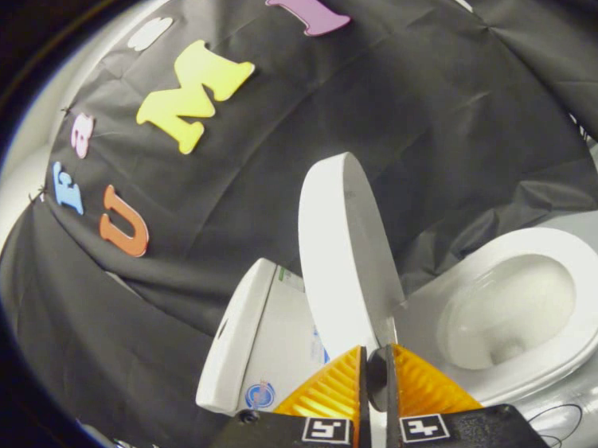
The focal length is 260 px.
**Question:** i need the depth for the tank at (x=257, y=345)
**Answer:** I'd say 34.5 cm.

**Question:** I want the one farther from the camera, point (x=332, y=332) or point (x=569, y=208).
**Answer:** point (x=569, y=208)

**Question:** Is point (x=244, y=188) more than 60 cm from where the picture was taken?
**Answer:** yes

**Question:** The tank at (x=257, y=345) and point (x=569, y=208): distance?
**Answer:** It comes to 112.1 cm.

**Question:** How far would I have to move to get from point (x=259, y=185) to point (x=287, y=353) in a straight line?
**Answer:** Around 65.4 cm.

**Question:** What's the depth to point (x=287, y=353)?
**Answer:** Somewhere near 36.2 cm.

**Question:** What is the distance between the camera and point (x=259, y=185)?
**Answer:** The depth is 87.9 cm.

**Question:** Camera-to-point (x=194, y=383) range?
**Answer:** 99.7 cm.

